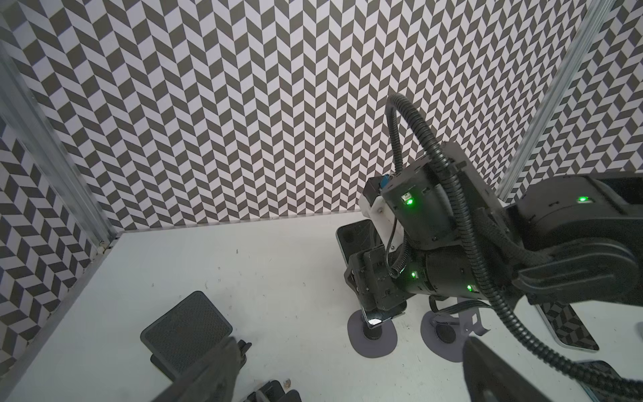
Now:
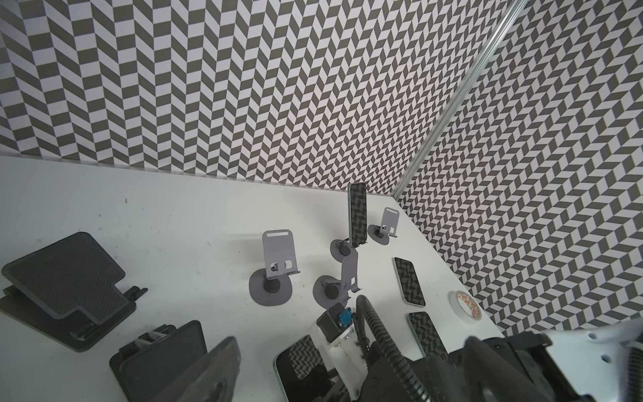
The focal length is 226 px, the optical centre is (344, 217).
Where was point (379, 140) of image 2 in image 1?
[469, 135]
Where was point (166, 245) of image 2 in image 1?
[267, 291]
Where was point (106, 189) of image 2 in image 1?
[222, 244]
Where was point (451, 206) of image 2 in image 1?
hidden
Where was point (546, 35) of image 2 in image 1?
out of view
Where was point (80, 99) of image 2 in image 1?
[201, 175]
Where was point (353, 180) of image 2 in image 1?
hidden
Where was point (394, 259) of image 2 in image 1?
hidden
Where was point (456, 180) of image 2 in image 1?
[600, 156]
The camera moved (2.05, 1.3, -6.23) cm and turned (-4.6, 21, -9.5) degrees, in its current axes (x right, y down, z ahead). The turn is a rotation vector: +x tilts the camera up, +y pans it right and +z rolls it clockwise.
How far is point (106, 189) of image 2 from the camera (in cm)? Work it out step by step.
In image 1: (222, 244)
Lens distortion: small
Without the rotation = (222, 244) rotated by (4.6, -21, 9.5) degrees = (79, 196)
Disparity in x = 79 − 106 = -27 px
Pixels from centre = 79 − 344 = -265 px
Depth = (focal length × move right − pixels from centre × move ahead) / disparity = (226 × 2.05 − (-265) × (-6.23)) / (-27) = (463.3 − 1650.95) / (-27) = -1187.65 / (-27) = 44.0 cm
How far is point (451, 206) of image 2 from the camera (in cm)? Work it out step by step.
In image 1: hidden, so can't triangulate
Depth ≈ 86.4 cm
